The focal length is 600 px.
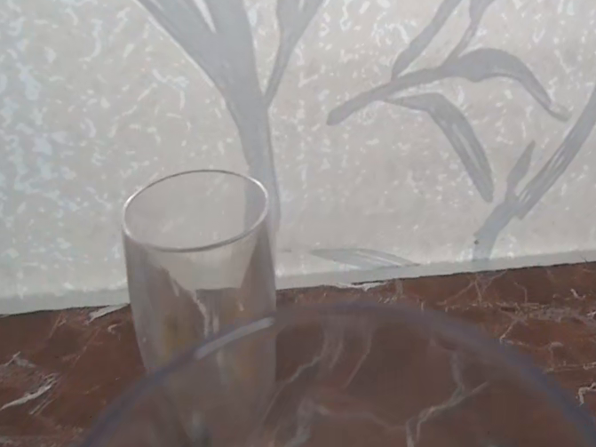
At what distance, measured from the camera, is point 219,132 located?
1.605ft

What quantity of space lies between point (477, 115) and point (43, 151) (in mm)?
356

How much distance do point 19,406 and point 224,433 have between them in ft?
1.15

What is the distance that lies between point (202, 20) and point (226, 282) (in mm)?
281

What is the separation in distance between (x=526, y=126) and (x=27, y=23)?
1.340ft

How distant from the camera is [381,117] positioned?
494 mm

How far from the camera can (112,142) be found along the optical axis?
485 mm

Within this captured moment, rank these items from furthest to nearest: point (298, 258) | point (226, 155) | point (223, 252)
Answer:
1. point (298, 258)
2. point (226, 155)
3. point (223, 252)

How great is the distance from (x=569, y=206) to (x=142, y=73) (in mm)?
402

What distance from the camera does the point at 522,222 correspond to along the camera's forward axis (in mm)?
559

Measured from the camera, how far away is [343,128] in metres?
0.50

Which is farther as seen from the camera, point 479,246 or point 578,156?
point 479,246

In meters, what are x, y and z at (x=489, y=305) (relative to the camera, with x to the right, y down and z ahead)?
(0.158, 0.060, 0.492)

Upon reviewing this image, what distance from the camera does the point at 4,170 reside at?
0.49m

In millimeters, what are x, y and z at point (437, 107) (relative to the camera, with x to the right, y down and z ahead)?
(120, -93, 494)

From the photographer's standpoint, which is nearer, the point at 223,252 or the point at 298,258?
the point at 223,252

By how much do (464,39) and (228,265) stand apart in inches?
13.20

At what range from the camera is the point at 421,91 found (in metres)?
0.48

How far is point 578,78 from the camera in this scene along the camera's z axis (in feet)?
1.61

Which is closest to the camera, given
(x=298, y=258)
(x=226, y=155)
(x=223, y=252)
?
(x=223, y=252)

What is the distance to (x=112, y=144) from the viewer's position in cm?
48.6

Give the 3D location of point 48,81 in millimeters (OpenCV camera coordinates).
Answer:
(-186, -102, 456)
